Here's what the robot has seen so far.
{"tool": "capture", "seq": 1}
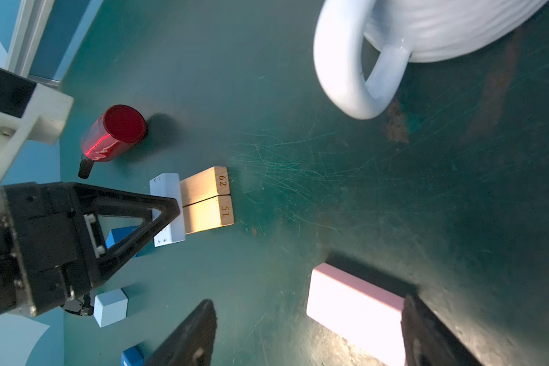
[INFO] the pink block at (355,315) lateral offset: Right 0.03 m.
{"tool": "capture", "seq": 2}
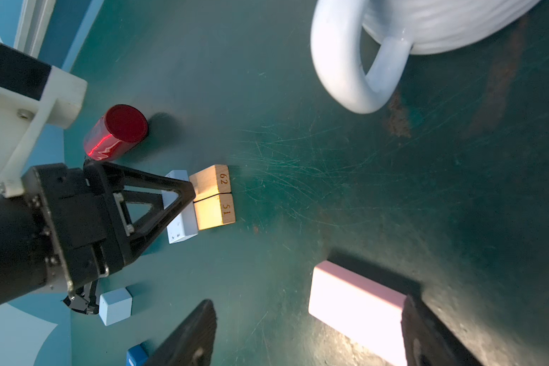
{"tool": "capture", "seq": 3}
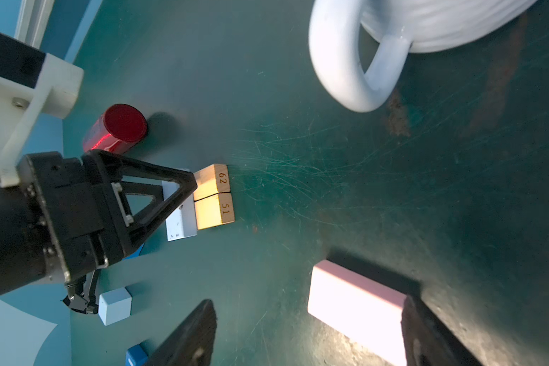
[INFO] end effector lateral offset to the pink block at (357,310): Right 0.03 m.
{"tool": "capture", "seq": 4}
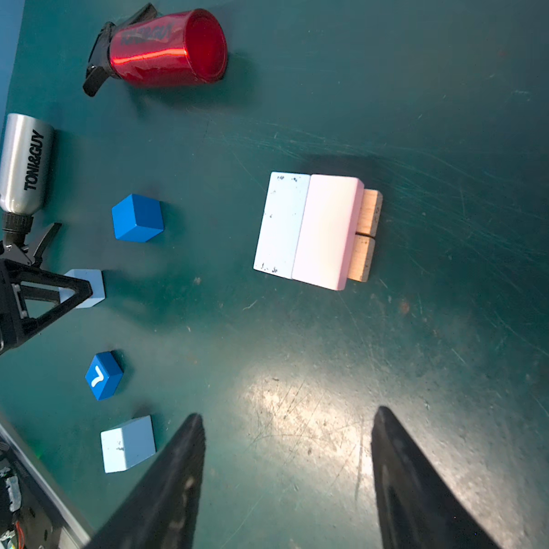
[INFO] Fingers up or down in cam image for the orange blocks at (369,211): Up.
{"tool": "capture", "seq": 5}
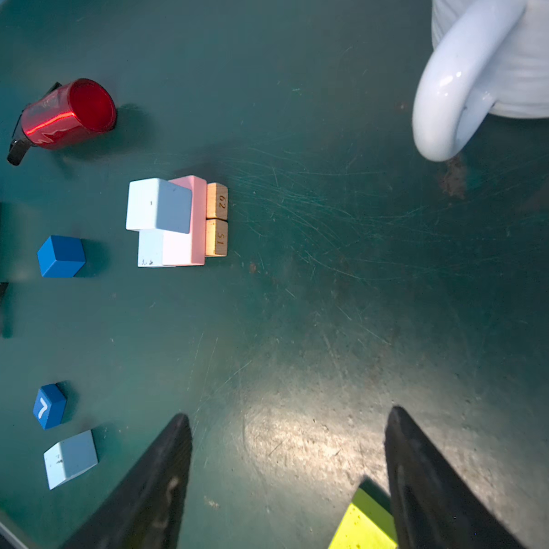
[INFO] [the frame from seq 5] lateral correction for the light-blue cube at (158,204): Left.
